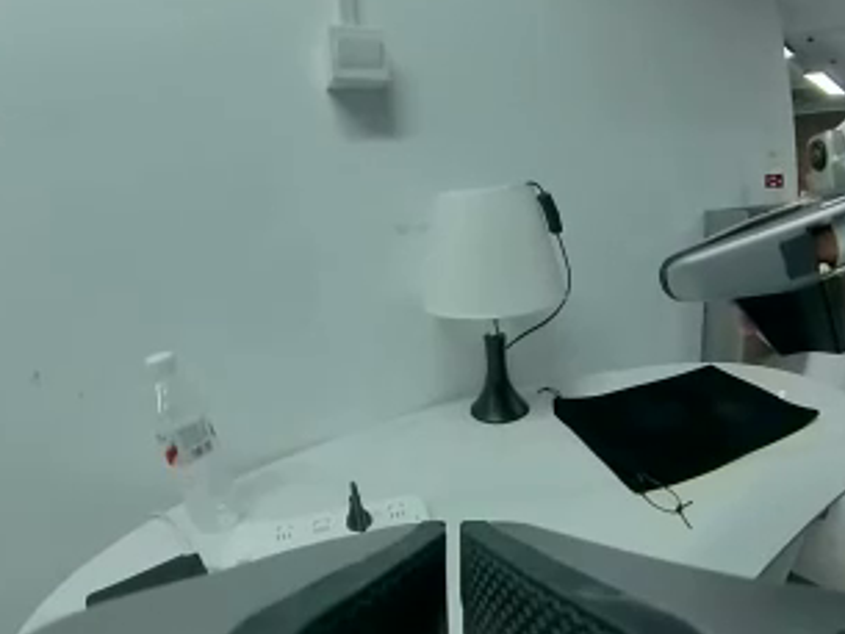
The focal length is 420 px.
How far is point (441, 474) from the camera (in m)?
0.529
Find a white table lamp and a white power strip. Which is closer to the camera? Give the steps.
White table lamp: pixel (494, 267), depth ≈ 53.2 cm
White power strip: pixel (256, 538), depth ≈ 40.2 cm
Compare the depths: 40.2 < 53.2
Closer: white power strip
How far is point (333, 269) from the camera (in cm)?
60.2
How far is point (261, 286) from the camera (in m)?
0.553
